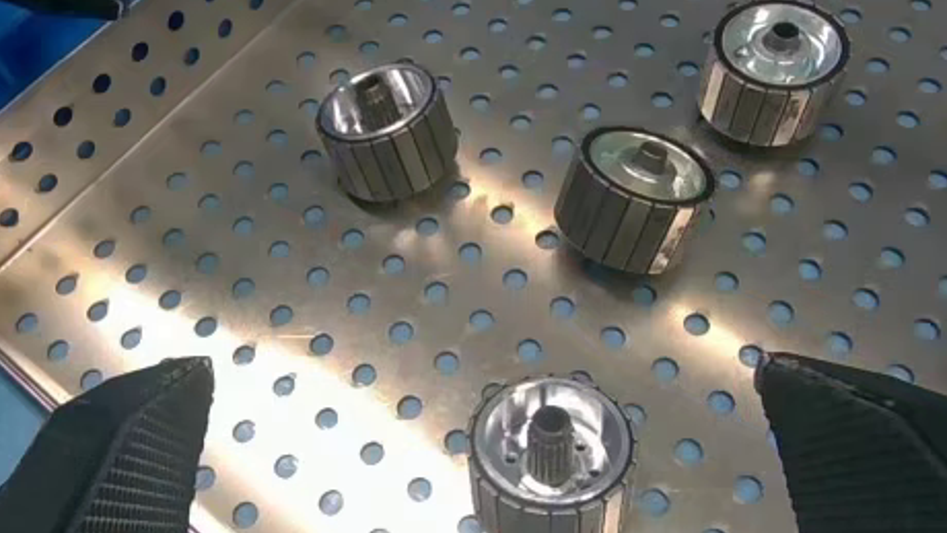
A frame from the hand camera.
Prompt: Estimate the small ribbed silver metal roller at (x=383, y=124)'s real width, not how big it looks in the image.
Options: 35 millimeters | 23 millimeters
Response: 35 millimeters

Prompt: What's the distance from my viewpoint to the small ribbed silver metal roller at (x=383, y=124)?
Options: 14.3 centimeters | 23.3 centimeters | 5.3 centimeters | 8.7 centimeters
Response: 23.3 centimeters

